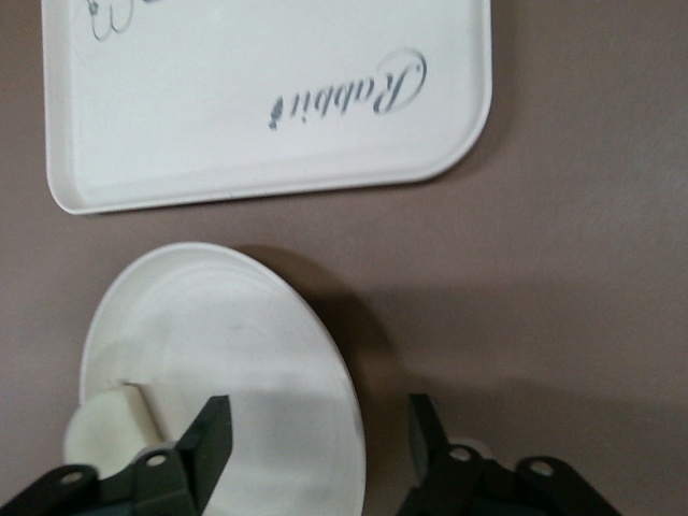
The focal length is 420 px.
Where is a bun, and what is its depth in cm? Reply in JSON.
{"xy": [101, 429], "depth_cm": 25.1}
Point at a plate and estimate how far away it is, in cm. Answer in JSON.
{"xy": [226, 354], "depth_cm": 23.3}
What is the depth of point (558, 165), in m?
0.166
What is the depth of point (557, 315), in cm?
16.7
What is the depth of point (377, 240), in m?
0.201
